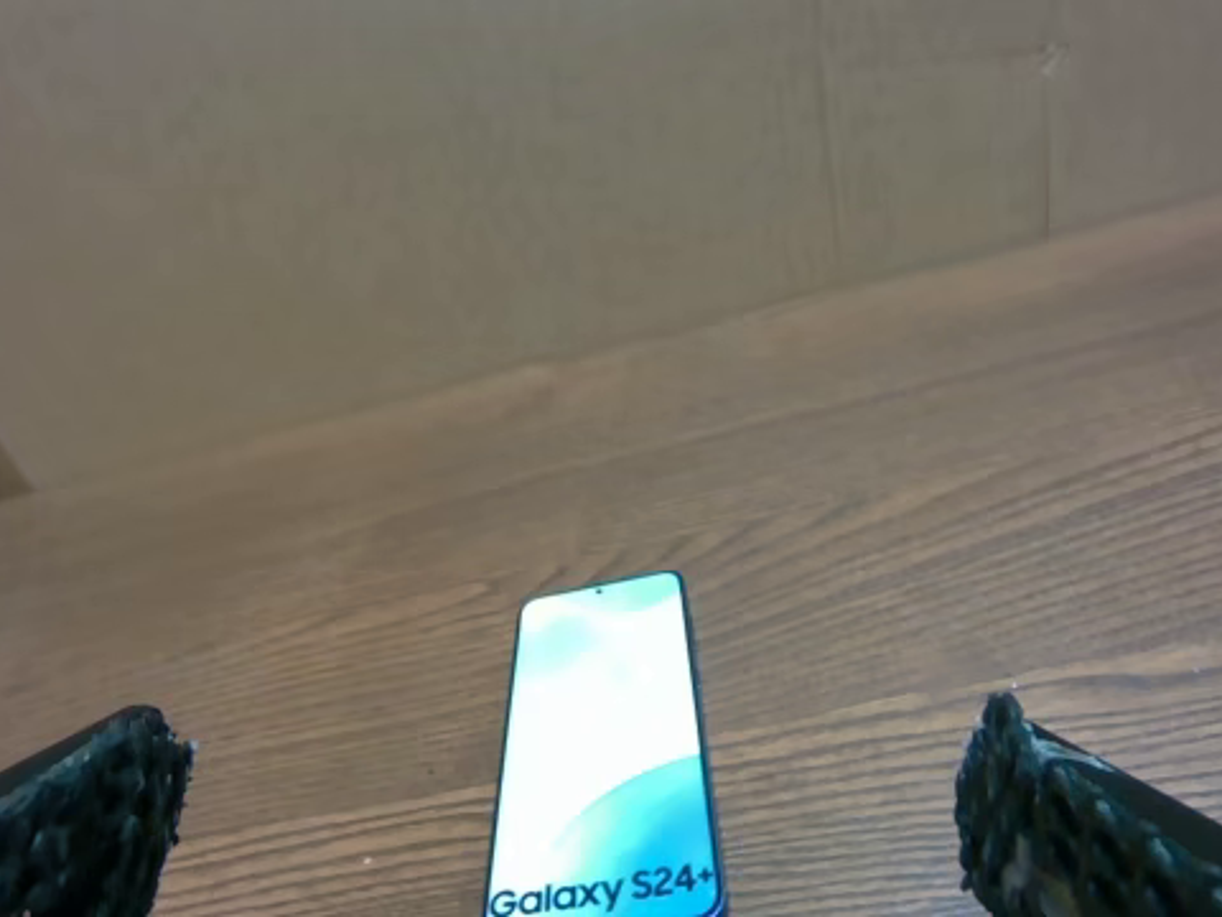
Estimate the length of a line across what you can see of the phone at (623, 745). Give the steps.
Physical size ≈ 7.4 cm
Endpoints: (505, 745), (703, 745)
Size in pixels = 703 − 505 = 198 px
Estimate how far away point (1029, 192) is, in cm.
57.2
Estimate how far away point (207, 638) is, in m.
0.434
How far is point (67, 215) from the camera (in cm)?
57.2
